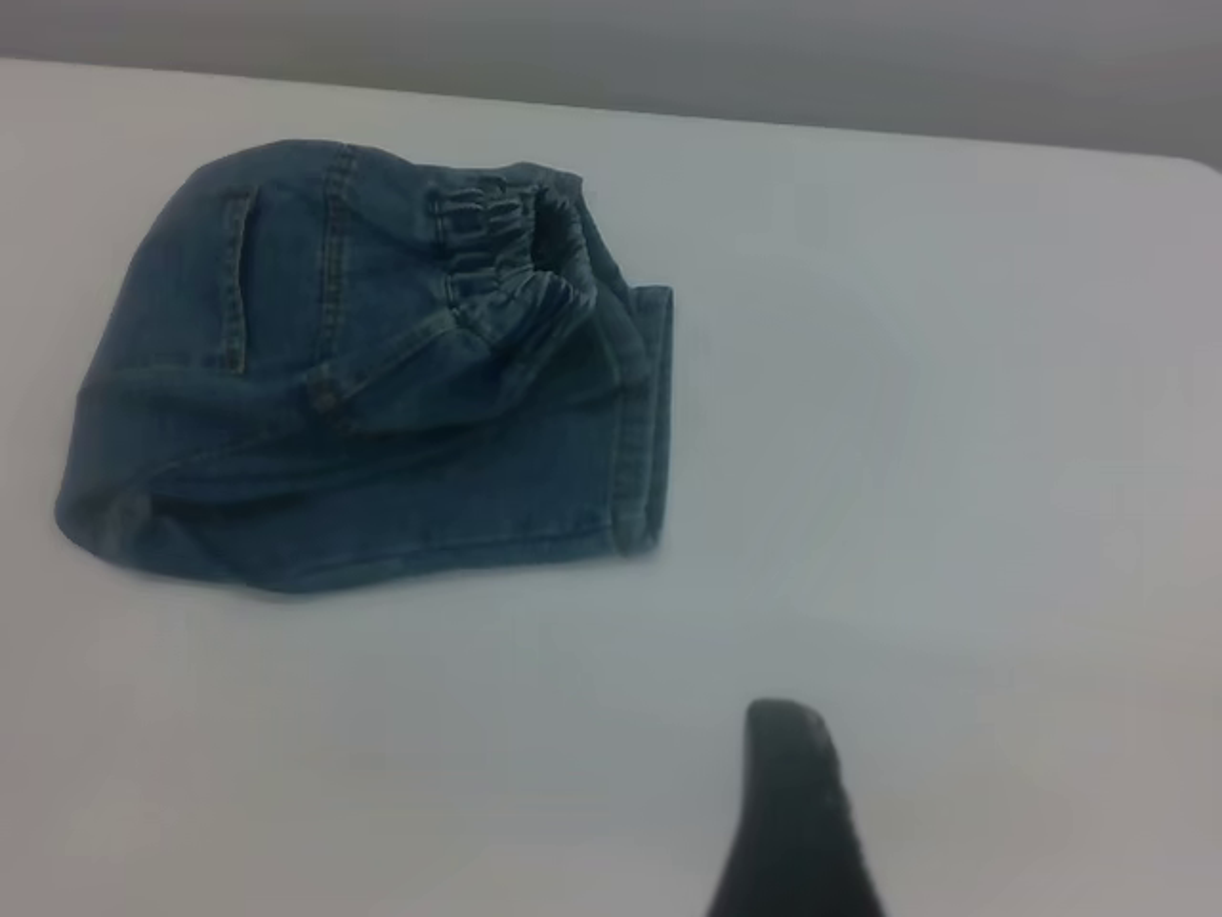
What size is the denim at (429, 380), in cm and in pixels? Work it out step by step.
Physical span ≈ 26.2 cm
Edges: (99, 343), (668, 407)
Apparent span = √((668 − 99)² + (407 − 343)²) = 573 px
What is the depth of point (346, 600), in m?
0.490
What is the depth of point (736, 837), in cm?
42.5
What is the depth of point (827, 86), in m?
0.761
